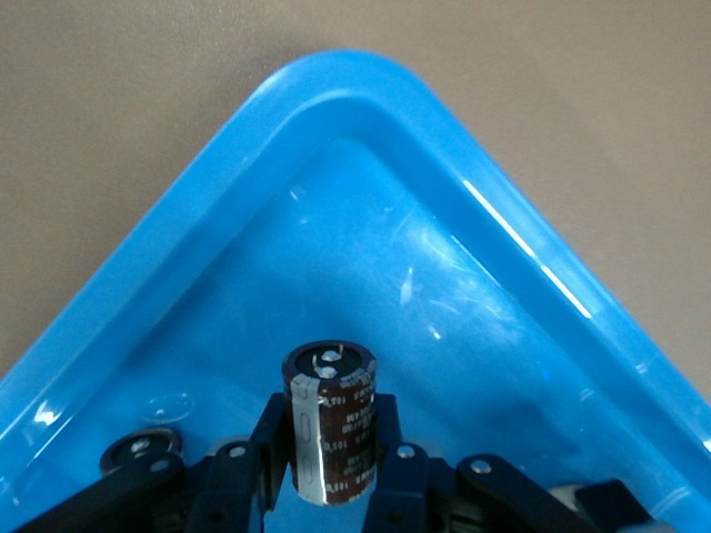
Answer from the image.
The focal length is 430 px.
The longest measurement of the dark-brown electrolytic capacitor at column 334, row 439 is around 5 cm.
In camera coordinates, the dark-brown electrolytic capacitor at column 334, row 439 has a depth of 13 cm.
